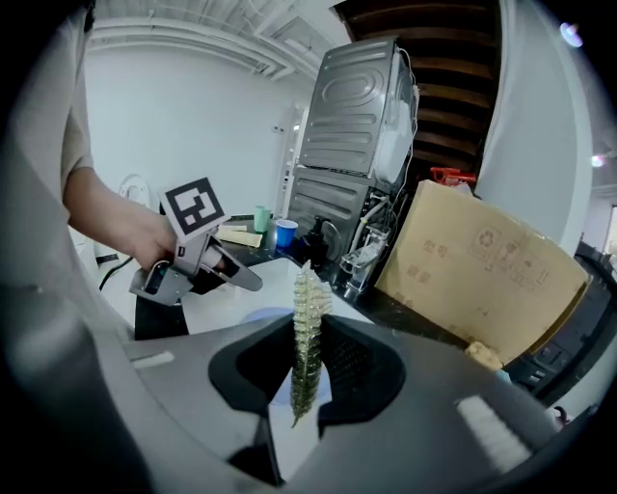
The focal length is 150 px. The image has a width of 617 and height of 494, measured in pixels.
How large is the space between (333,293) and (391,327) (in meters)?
0.156

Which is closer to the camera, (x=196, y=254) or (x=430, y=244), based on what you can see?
(x=196, y=254)

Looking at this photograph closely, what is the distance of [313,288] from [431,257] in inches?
12.35

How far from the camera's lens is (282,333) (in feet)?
0.277

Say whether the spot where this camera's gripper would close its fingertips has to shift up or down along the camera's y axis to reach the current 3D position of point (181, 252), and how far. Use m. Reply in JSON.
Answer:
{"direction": "up", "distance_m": 0.043}

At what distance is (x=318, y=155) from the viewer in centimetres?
71.7

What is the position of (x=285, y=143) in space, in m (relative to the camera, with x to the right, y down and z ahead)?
(-0.435, -1.630, 2.087)

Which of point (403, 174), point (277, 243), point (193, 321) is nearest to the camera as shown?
point (193, 321)

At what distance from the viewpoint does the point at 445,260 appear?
24.8cm

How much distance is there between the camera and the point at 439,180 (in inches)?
16.80

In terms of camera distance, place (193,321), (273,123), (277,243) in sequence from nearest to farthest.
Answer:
1. (193,321)
2. (277,243)
3. (273,123)

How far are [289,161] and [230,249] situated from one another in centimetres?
235.8

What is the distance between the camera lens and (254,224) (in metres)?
0.541

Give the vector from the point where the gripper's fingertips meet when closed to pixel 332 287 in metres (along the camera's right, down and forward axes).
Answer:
(0.057, 0.059, 0.248)

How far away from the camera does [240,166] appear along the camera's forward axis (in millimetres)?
1827

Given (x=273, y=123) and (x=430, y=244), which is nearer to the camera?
(x=430, y=244)

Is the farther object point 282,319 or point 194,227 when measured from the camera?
point 194,227

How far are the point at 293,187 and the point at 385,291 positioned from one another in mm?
780

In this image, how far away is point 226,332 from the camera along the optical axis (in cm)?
6.2

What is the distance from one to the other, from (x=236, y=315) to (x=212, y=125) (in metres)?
2.249

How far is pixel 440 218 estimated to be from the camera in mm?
242

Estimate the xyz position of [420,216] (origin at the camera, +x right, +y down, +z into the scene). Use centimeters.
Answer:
(23.6, -5.7, 27.1)

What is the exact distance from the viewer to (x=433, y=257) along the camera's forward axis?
0.877 ft

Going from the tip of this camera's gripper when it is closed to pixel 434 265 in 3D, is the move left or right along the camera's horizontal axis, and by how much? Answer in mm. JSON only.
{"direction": "right", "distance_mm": 281}

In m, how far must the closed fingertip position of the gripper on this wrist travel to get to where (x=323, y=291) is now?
0.022

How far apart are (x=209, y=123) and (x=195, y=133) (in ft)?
0.741

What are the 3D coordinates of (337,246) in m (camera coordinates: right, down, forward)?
(0.132, 0.019, 0.745)
